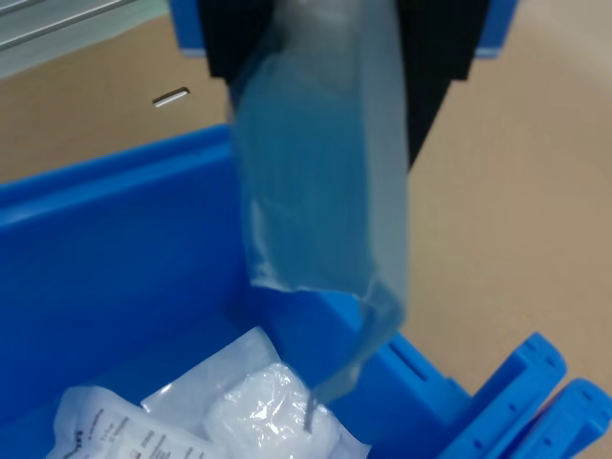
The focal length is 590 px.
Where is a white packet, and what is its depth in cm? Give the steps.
Position in the image: (182, 404)
Edge pixels: (169, 423), (276, 353)
Span in the image = √((276 − 169)² + (423 − 353)²) = 128 px
Physical span ≈ 6.1 cm
Depth = focal length × physical span / span in the image = 590 × 6.1 / 128 = 28.1 cm
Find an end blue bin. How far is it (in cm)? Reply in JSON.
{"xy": [124, 286], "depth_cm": 26.2}
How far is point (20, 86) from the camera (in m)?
0.415
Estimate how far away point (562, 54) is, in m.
0.492
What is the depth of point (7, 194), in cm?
20.3
